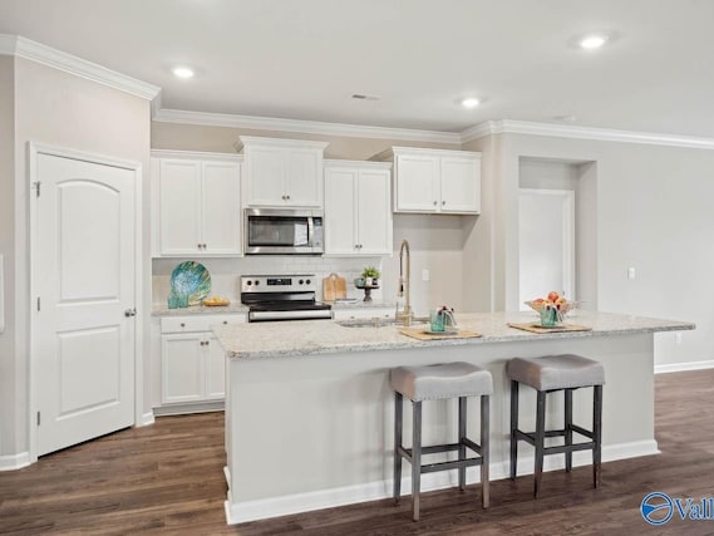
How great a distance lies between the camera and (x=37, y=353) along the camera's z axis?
3503 mm

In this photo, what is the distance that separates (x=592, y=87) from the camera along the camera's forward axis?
168 inches

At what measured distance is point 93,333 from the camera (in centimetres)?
386

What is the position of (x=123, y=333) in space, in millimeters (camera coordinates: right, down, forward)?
(-1751, 490, 4093)

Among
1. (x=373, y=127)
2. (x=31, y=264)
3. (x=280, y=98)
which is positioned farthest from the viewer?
(x=373, y=127)

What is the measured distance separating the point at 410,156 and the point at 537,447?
318 centimetres

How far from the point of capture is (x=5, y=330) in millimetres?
3363

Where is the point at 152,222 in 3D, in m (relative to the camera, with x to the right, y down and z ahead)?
(-1.70, -0.38, 4.54)

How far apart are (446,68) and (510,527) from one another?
2.95 metres

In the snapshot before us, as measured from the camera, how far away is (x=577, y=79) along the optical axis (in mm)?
4073

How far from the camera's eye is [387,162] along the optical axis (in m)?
5.38

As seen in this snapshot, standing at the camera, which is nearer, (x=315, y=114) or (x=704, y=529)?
(x=704, y=529)

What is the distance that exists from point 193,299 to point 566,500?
11.4 ft

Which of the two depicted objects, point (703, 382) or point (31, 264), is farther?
point (703, 382)

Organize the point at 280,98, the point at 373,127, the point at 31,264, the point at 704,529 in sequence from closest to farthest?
1. the point at 704,529
2. the point at 31,264
3. the point at 280,98
4. the point at 373,127

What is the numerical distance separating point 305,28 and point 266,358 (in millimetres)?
1919

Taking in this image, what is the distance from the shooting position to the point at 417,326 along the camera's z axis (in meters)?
3.26

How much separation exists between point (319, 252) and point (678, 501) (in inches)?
130

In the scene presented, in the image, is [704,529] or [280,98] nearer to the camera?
[704,529]

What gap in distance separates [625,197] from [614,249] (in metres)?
0.57

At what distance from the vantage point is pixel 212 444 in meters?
3.81

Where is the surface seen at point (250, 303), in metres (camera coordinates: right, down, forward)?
(-0.99, 0.33, 5.06)

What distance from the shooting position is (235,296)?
516 centimetres
